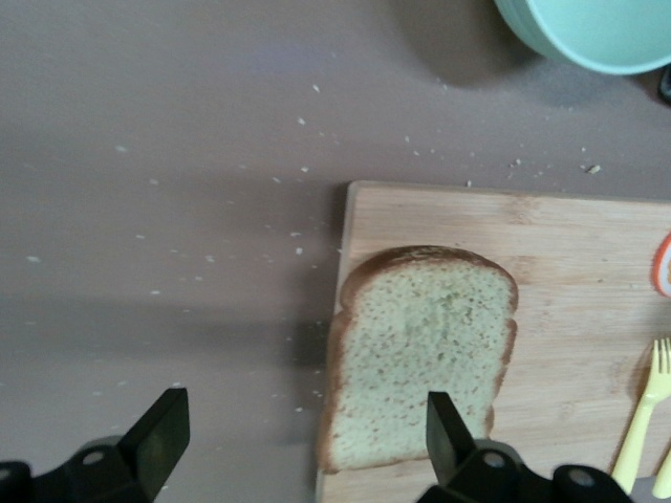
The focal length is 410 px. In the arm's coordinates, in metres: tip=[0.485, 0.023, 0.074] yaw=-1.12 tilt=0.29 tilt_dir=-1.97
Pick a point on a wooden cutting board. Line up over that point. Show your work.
Wooden cutting board: at (577, 254)
Spot straight below the gripper: (291, 311)
Offset right in the picture ≈ 0.174 m
Offset up in the picture ≈ 0.028 m
Picture right, in the arm's axes = (cos(yaw), sin(yaw)) = (cos(-1.12), sin(-1.12)) = (0.436, -0.900)
Picture up, in the arm's axes = (-sin(yaw), cos(yaw)) = (0.900, 0.436)
Move = offset right × picture right + offset up × picture up = 0.174 × (0.436, -0.900) + 0.028 × (0.900, 0.436) = (0.101, -0.144) m
Target = tip + move = (0.485, 0.023) + (0.101, -0.144) = (0.586, -0.121) m
Length of the move = √(0.101² + (-0.144)²) = 0.176 m
Lined up before the move (within 0.02 m)? 0.176 ≥ 0.02, so no
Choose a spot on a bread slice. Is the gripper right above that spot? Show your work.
Bread slice: at (423, 325)
Spot straight below the gripper: (291, 311)
Offset right in the picture ≈ 0.068 m
Offset up in the picture ≈ 0.000 m
Picture right, in the arm's axes = (cos(yaw), sin(yaw)) = (cos(-1.12), sin(-1.12)) = (0.436, -0.900)
Picture up, in the arm's axes = (-sin(yaw), cos(yaw)) = (0.900, 0.436)
Move = offset right × picture right + offset up × picture up = 0.068 × (0.436, -0.900) + 0.000 × (0.900, 0.436) = (0.030, -0.061) m
Target = tip + move = (0.485, 0.023) + (0.030, -0.061) = (0.515, -0.038) m
Length of the move = √(0.030² + (-0.061)²) = 0.068 m
Lined up (within 0.02 m)? 0.068 ≥ 0.02, so no
